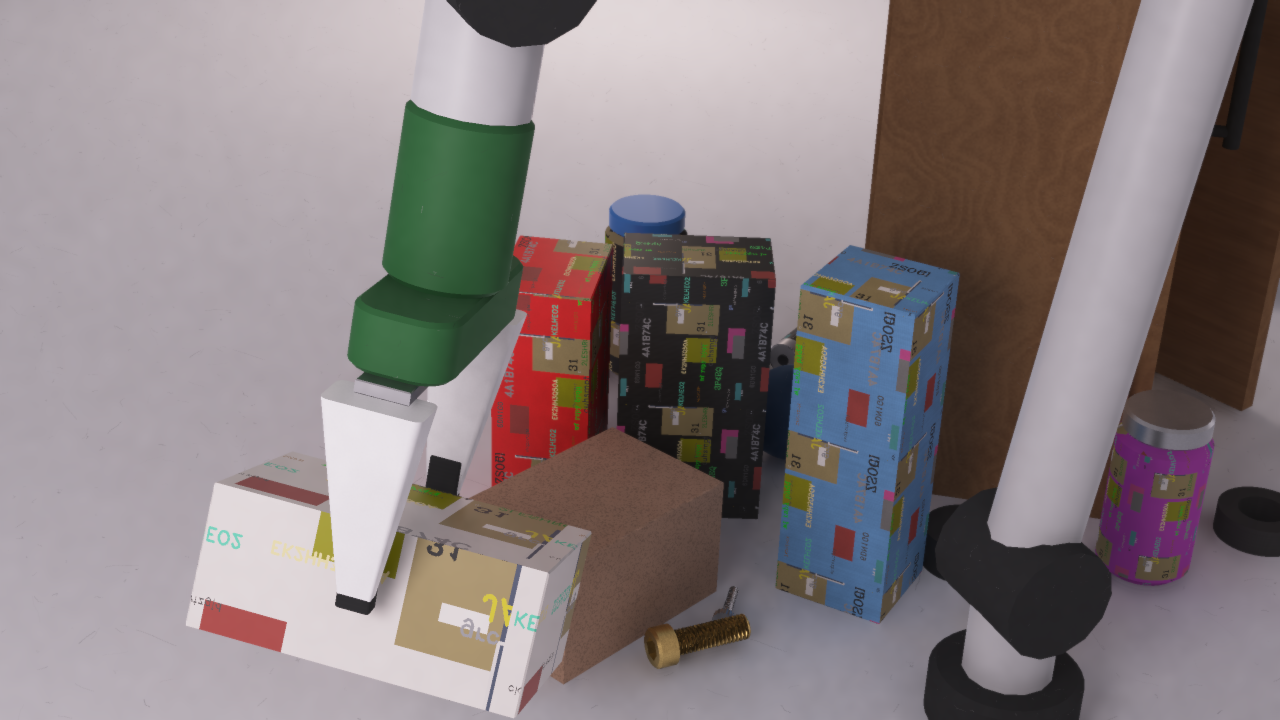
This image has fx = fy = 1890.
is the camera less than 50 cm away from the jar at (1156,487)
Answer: no
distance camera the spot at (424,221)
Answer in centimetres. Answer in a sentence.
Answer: The estimated depth of the spot at (424,221) from the camera is 78.0 cm.
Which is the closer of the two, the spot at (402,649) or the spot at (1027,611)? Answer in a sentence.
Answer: In the comparison between the spot at (402,649) and the spot at (1027,611), the closer to the camera is the spot at (402,649).
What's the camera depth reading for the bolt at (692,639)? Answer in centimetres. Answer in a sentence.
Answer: From the viewpoint of this photo, the bolt at (692,639) is 111.1 cm away.
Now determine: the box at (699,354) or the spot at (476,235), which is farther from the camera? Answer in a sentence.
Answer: Out of the box at (699,354) and the spot at (476,235), the one further from the camera is the box at (699,354).
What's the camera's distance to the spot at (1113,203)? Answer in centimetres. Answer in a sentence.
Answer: From the lens, the spot at (1113,203) is about 93.1 cm away.
